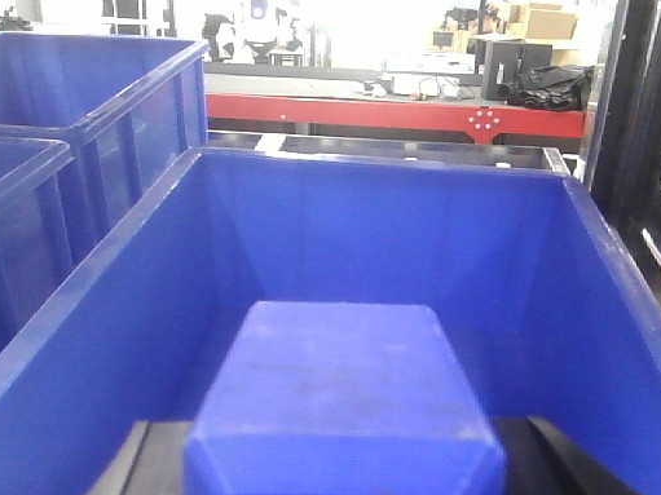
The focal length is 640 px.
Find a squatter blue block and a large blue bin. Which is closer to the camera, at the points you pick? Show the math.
Squatter blue block: at (346, 458), depth ≈ 7.5 cm
Large blue bin: at (559, 332), depth ≈ 51.4 cm
Comparison: 7.5 < 51.4
Closer: squatter blue block
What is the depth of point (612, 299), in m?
0.414
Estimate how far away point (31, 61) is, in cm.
98.8
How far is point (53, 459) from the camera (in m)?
0.352
